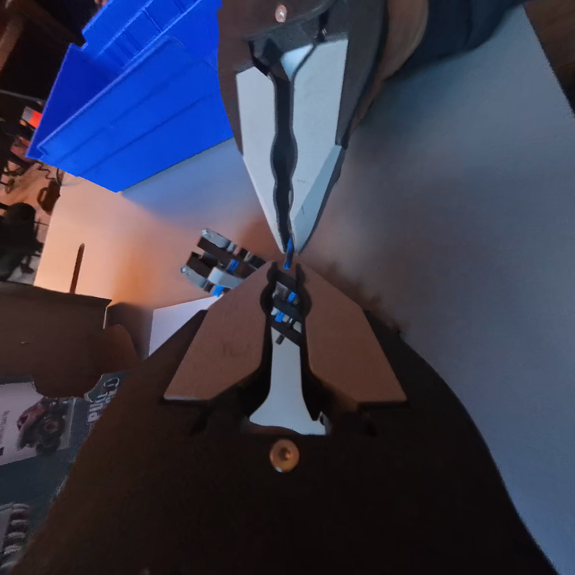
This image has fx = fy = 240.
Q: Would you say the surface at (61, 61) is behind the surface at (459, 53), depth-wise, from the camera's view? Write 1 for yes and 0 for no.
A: 1
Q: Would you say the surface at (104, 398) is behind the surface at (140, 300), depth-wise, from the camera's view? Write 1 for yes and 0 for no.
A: 0
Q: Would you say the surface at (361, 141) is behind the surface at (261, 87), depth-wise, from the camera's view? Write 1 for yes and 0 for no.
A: 1
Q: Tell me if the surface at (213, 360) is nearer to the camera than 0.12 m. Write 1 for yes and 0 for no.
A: 1
